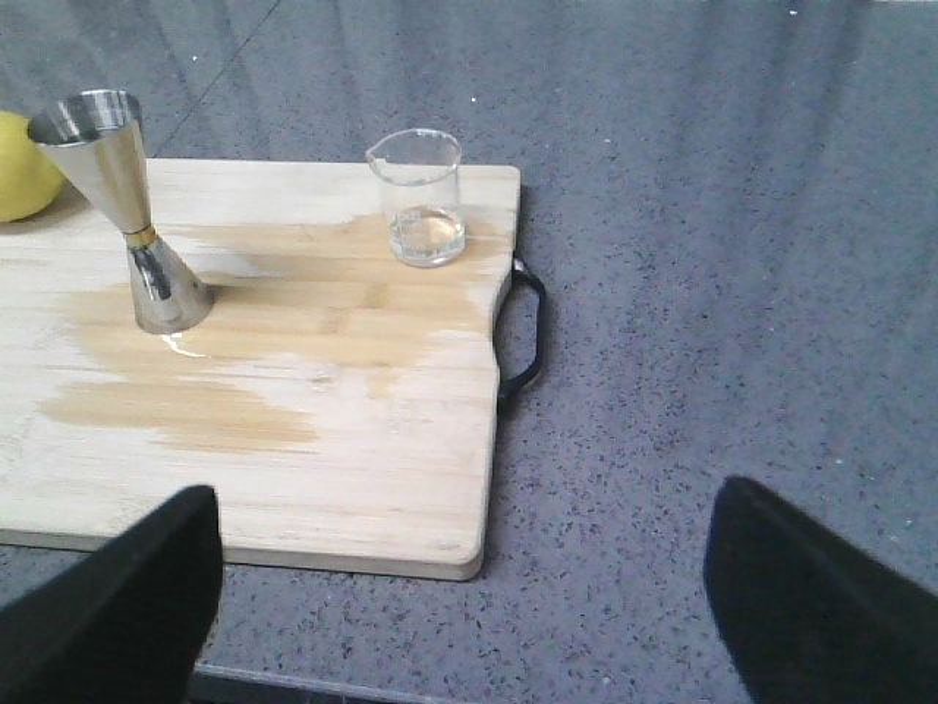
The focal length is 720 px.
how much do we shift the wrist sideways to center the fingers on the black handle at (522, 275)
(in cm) Right 3.1 cm.
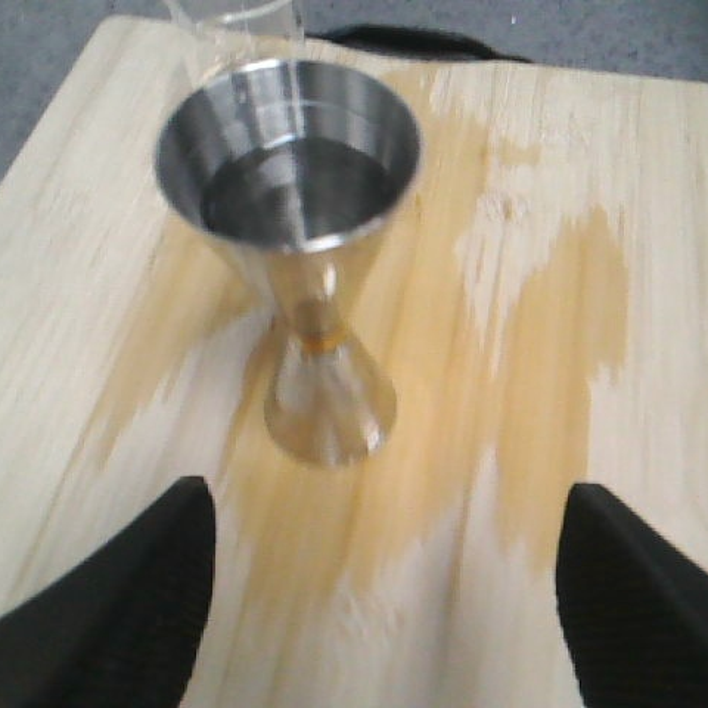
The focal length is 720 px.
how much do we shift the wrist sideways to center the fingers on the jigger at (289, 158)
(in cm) Left 1.9 cm.
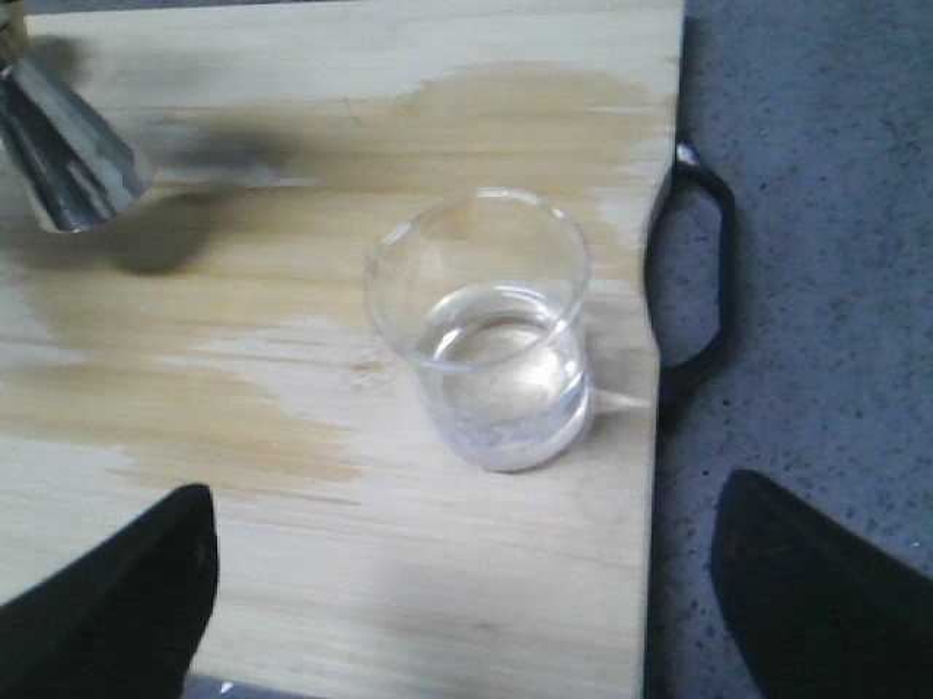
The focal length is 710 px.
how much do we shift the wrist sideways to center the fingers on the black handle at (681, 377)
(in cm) Right 6.0 cm.
